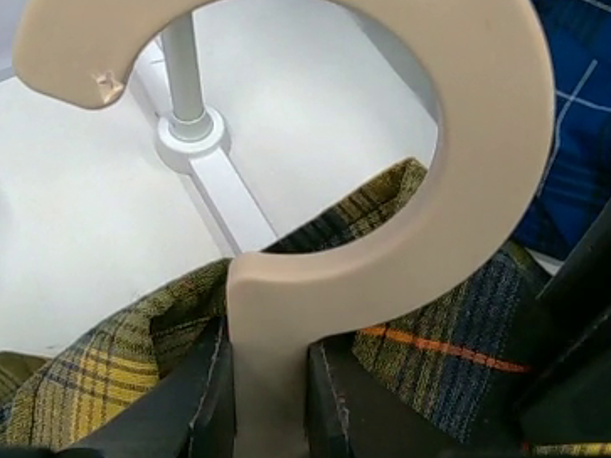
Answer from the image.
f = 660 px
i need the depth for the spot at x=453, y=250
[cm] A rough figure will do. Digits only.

11

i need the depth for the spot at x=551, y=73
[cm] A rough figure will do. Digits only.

9

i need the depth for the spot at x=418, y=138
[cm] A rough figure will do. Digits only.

57

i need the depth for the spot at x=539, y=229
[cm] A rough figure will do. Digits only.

50

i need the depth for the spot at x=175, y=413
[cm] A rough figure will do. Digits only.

9

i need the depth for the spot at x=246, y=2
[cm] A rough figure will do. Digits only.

66

